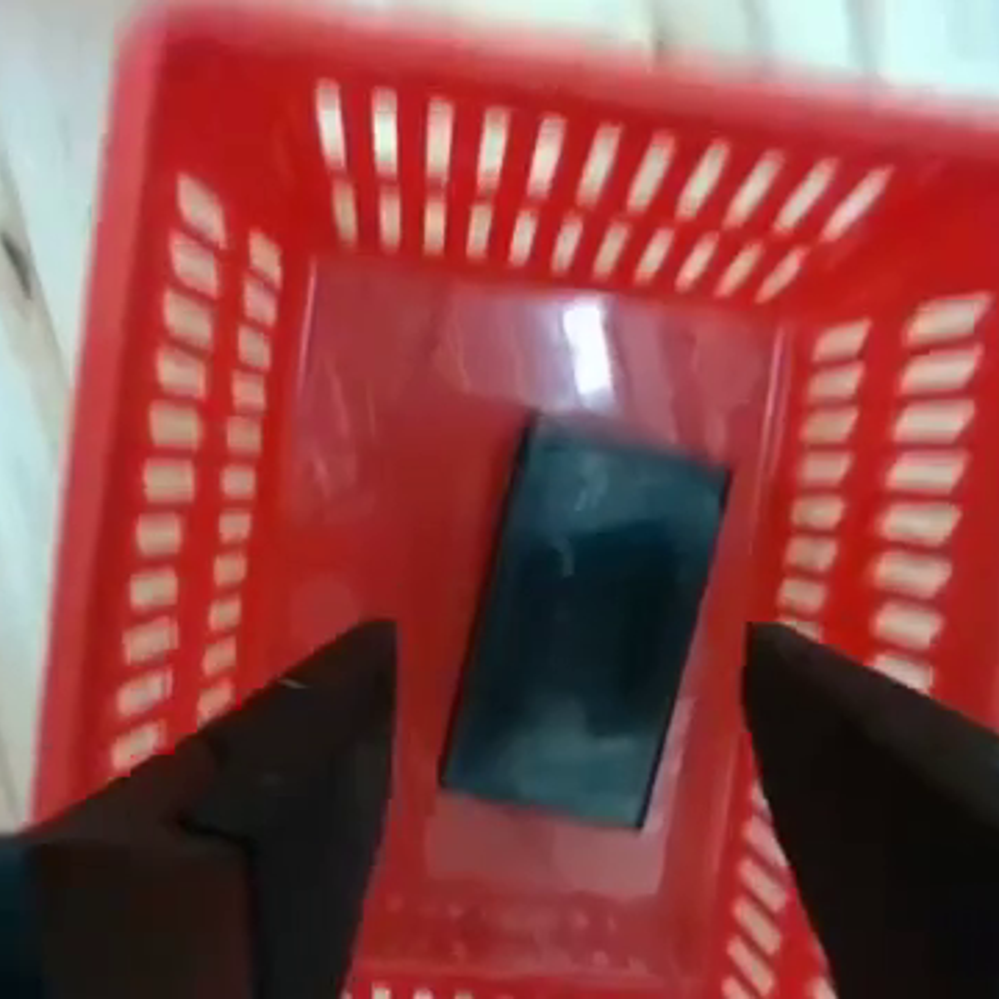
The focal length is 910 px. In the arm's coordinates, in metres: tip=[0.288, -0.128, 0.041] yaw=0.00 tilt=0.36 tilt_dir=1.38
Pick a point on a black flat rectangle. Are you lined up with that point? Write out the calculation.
Black flat rectangle: at (584, 625)
Where the gripper would land: (537, 621)
Error right in the image ~ 0.008 m
Error up in the image ~ 0.000 m
Image right, in the arm's axes = (cos(yaw), sin(yaw)) = (cos(0.00), sin(0.00)) = (1.000, 0.000)
Image up, in the arm's axes = (-sin(yaw), cos(yaw)) = (0.000, 1.000)
Move = error right * image right + error up * image up = 0.008 * (1.000, 0.000) + 0.000 * (0.000, 1.000) = (0.008, 0.000) m
Goal = tip + move = (0.288, -0.128) + (0.008, 0.000) = (0.296, -0.128) m
Distance to move = sqrt(0.008**2 + 0.000**2) = 0.008 m
Lined up (within 0.02 m)? 0.008 < 0.02, so yes
